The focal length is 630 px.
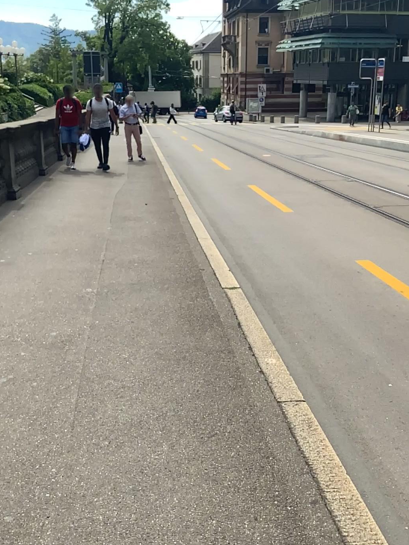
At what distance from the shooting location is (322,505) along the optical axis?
7.73 ft

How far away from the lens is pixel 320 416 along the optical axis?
3.16 metres

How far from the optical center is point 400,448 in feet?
9.57

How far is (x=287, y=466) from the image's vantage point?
2580 millimetres

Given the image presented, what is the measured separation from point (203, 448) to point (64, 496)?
613 millimetres

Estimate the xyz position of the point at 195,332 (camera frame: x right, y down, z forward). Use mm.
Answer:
(-57, 366, 3888)

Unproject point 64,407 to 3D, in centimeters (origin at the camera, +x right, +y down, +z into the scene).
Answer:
(-65, 62, 297)

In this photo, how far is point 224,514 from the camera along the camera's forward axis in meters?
2.30

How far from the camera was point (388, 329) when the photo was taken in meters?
4.23

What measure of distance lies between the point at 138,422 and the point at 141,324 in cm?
116

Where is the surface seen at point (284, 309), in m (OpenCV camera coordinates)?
(0.57, 0.26, 4.56)

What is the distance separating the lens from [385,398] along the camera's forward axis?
3.37 meters

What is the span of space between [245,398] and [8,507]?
1.26 m

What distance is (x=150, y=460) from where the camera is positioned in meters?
2.59

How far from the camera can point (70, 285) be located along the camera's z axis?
15.3 ft
